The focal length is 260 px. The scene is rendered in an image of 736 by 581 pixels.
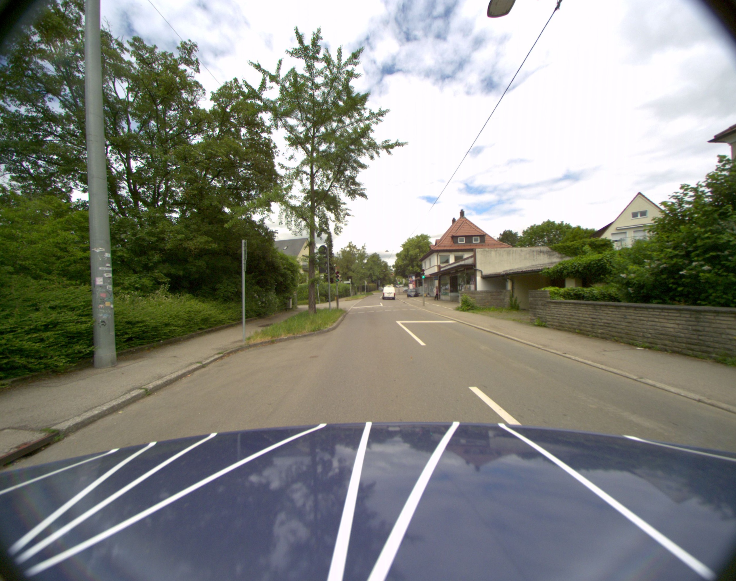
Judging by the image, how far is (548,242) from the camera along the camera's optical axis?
70131mm

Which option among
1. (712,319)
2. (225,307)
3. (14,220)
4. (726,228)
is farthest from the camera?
(225,307)

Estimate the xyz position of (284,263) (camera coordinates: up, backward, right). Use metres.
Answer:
(1.78, -15.26, -5.05)

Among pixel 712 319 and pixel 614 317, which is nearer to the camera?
pixel 712 319

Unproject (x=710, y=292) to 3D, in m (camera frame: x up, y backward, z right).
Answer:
(0.02, -5.47, 7.20)

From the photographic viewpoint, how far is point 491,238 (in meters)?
36.1

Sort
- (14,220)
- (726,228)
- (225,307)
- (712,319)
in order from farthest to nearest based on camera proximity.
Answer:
(225,307), (14,220), (726,228), (712,319)

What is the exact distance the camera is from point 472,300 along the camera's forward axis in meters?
16.8

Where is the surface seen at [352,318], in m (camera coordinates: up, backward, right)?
(-1.49, -15.21, -1.00)

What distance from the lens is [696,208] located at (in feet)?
18.8

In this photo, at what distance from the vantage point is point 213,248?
35.3 feet

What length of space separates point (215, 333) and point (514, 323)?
1194 centimetres

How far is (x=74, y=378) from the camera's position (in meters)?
5.05

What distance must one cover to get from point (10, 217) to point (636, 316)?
14995mm

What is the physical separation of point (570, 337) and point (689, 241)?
10.9ft

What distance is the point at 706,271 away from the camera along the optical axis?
17.7ft

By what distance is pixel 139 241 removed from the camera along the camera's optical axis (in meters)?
8.86

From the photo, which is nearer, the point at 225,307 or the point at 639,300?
the point at 639,300

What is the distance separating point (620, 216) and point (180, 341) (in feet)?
145

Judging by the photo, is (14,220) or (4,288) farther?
(14,220)

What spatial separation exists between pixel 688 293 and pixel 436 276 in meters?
27.8

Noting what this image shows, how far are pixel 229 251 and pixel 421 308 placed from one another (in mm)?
13769

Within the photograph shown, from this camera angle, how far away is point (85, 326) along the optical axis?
17.5 ft
